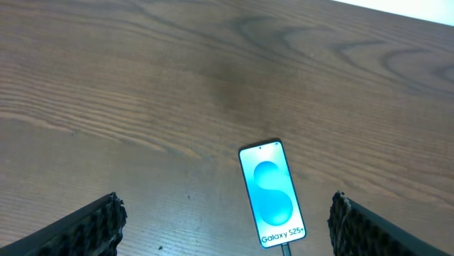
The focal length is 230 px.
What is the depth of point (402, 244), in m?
0.063
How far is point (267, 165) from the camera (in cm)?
37.5
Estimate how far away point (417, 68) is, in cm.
43.1
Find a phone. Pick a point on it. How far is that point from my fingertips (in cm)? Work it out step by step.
Where the fingertips would meet: at (226, 209), depth ≈ 9.5 cm
Phone: at (273, 199), depth ≈ 36.5 cm
Ahead = object depth - fingertip depth = 36.5 - 9.5 = 27.0 cm
Right of the fingertips ≈ 7.1 cm
Down from the fingertips ≈ 7.9 cm
Distance = √(ahead² + right² + down²) = √(27.0² + 7.1² + 7.9²) = 29.0 cm
